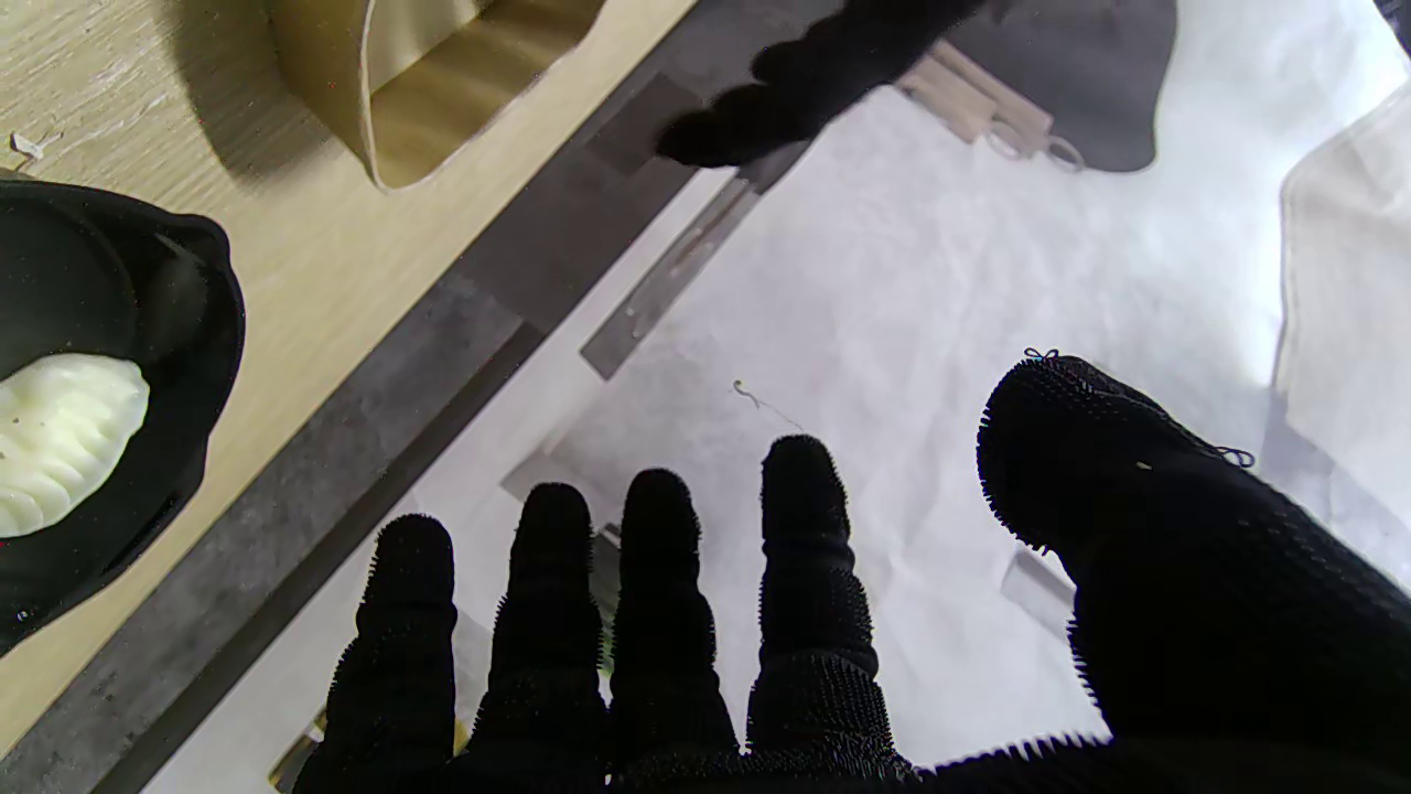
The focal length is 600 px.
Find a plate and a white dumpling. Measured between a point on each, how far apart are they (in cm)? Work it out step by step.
Plate: at (187, 319), depth: about 20.7 cm
White dumpling: at (60, 437), depth: about 18.7 cm
Gap across the image: about 4.7 cm
Depth gap = 20.7 - 18.7 = 2.0 cm
Straight-line distance = sqrt(gap across the image^2 + depth gap^2) = sqrt(4.7^2 + 2.0^2) = 5.1 cm
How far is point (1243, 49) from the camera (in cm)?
75.3
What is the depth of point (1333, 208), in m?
0.775
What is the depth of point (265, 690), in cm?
38.4
